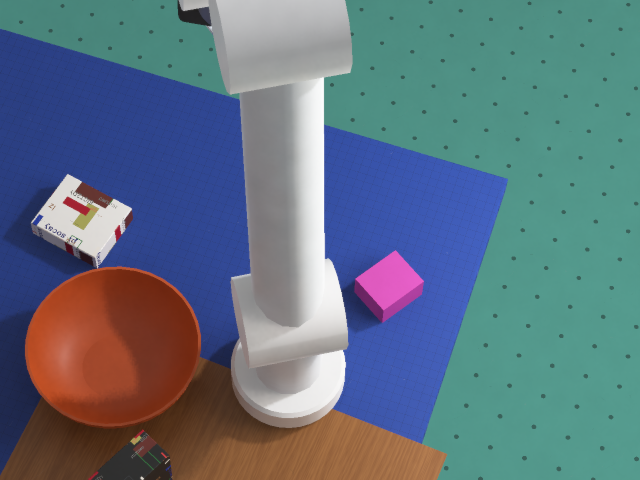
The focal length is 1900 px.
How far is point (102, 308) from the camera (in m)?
2.06
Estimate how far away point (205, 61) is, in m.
3.30
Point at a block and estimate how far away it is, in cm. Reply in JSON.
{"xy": [388, 286], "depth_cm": 206.1}
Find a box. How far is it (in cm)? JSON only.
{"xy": [82, 221], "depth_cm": 209.7}
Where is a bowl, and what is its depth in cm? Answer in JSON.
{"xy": [113, 347], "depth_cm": 205.0}
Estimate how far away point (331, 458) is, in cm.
200.0
